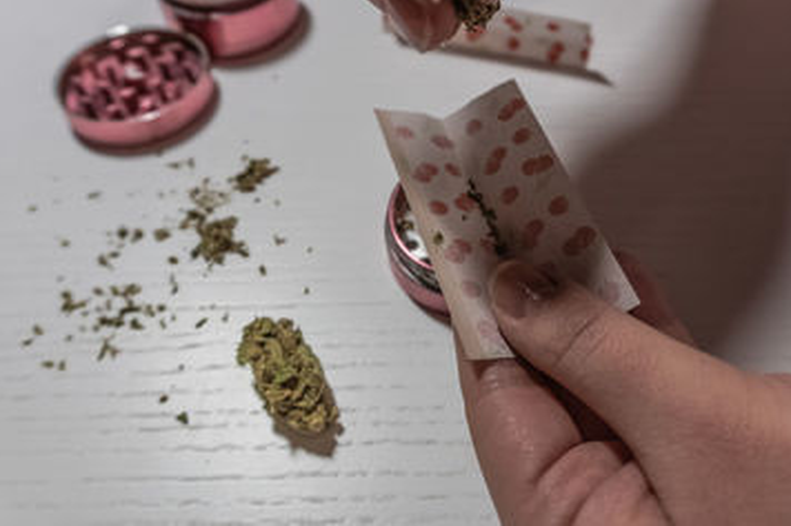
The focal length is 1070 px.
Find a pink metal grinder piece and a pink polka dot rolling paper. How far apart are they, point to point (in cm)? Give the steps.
Pink metal grinder piece: at (136, 85), depth: about 31.2 cm
Pink polka dot rolling paper: at (496, 207), depth: about 24.0 cm
Gap in the image plane: about 10.7 cm
Depth gap = 31.2 - 24.0 = 7.2 cm
Straight-line distance = sqrt(gap in the image plane^2 + depth gap^2) = sqrt(10.7^2 + 7.2^2) = 12.9 cm
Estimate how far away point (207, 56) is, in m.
0.315
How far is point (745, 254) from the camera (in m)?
0.274
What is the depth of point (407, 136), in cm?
24.4
